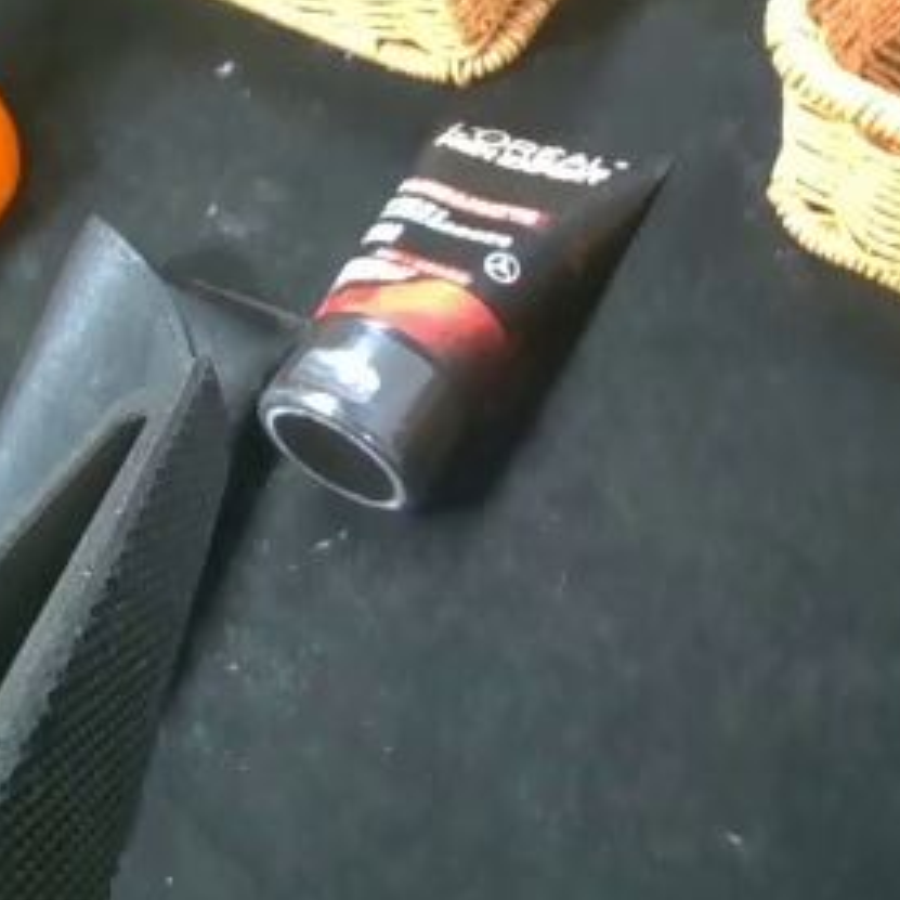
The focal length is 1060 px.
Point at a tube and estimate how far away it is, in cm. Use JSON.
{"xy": [505, 225], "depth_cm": 28.7}
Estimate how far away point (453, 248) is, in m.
0.28
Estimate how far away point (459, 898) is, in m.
0.25
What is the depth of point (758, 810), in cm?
24.6
